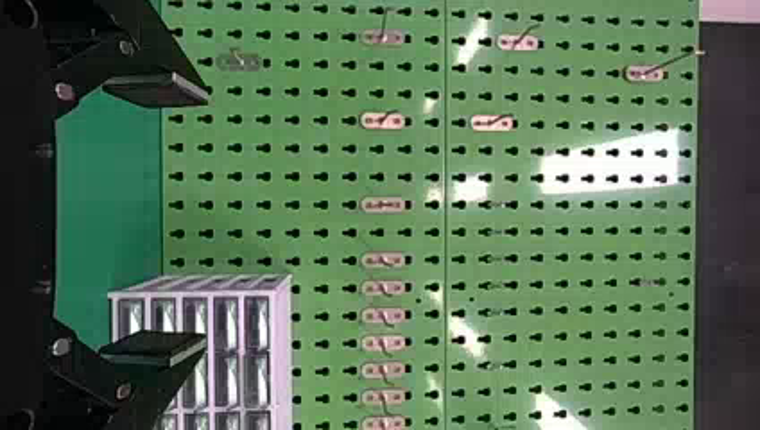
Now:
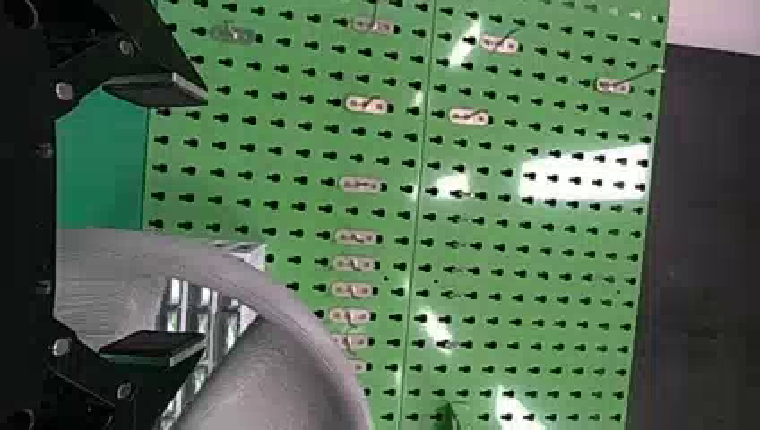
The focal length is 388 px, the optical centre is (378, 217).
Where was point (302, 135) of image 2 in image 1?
[318, 158]
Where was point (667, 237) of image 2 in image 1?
[719, 230]
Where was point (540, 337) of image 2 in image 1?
[589, 351]
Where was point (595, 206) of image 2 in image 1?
[637, 205]
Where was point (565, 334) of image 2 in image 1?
[616, 345]
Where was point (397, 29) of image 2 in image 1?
[408, 38]
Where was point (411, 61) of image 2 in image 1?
[426, 71]
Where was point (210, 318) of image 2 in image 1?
[239, 361]
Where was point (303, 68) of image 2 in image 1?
[314, 89]
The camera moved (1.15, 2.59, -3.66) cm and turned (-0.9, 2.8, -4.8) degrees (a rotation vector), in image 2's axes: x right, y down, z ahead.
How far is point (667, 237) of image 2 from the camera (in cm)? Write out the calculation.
In image 1: (719, 230)
Lens distortion: small
With the camera's turn undone = (719, 230) rotated by (0.9, -2.8, 4.8) degrees = (685, 250)
Disparity in x = 685 - 667 = 18 px
Pixels from centre = 685 - 378 = 307 px
Depth = (focal length * move right - pixels from centre * move ahead) / disparity = (388 * 1.15 - 307 * (-3.66)) / 18 = (446.2 - (-1123.62)) / 18 = 1569.82 / 18 = 87.2 cm
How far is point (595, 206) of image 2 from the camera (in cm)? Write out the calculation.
In image 1: (637, 205)
Lens distortion: small
With the camera's turn undone = (637, 205) rotated by (0.9, -2.8, 4.8) degrees = (611, 220)
Disparity in x = 611 - 595 = 16 px
Pixels from centre = 611 - 378 = 233 px
Depth = (focal length * move right - pixels from centre * move ahead) / disparity = (388 * 1.15 - 233 * (-3.66)) / 16 = (446.2 - (-852.78)) / 16 = 1298.98 / 16 = 81.2 cm
